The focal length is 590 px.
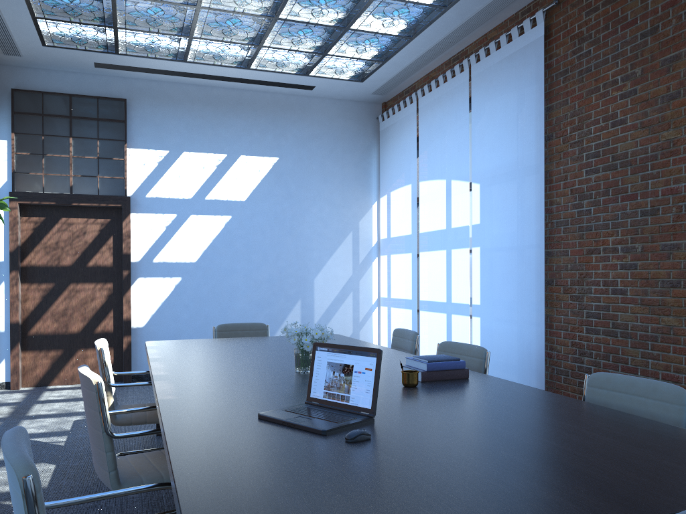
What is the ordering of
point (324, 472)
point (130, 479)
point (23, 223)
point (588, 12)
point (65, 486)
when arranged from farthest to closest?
point (23, 223)
point (588, 12)
point (65, 486)
point (130, 479)
point (324, 472)

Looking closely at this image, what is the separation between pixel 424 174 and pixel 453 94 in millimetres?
1085

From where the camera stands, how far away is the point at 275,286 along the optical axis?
27.8ft

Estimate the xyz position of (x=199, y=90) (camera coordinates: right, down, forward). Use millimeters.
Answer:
(-1951, -2603, 8098)

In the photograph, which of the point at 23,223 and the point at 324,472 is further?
the point at 23,223

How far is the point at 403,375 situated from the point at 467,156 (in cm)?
415

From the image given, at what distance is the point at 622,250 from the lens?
460 cm

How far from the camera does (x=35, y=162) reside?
739cm

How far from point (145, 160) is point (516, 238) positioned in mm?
4938

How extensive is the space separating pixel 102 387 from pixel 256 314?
5623 millimetres

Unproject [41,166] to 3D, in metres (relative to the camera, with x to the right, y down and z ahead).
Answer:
(-3.77, -1.42, 7.41)

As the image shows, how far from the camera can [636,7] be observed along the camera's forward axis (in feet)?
14.6

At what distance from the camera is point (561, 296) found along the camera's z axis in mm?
5267

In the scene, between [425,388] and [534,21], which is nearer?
[425,388]

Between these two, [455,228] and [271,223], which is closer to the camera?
[455,228]

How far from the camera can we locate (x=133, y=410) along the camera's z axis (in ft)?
10.9

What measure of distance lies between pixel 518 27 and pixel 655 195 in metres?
2.35

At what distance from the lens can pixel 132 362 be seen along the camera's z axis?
783 centimetres

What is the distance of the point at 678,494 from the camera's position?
1.53 metres

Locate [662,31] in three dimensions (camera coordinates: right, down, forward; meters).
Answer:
(2.29, -1.78, 4.25)

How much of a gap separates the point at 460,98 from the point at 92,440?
5384 mm

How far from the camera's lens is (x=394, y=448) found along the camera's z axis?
1.95 meters

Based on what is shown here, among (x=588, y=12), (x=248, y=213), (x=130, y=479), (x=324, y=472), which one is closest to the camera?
(x=324, y=472)
